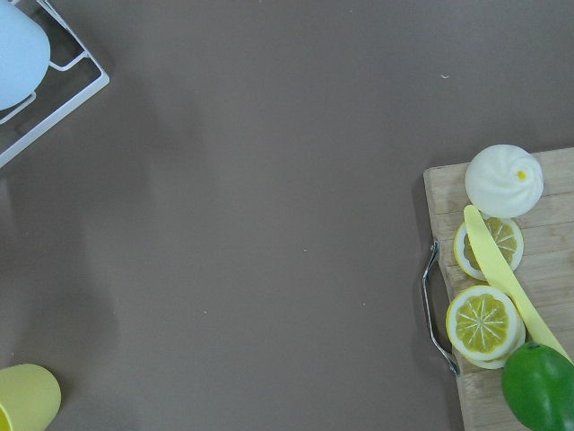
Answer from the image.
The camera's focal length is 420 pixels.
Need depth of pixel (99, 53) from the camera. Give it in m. It's roughly 0.372 meters from the lens.
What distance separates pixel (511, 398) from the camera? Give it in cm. Close to 31.6 centimeters.
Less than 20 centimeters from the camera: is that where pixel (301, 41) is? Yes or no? no
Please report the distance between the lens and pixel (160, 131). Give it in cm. Around 36.9 centimeters.
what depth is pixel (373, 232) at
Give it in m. 0.367 meters, roughly.
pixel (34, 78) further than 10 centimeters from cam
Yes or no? yes
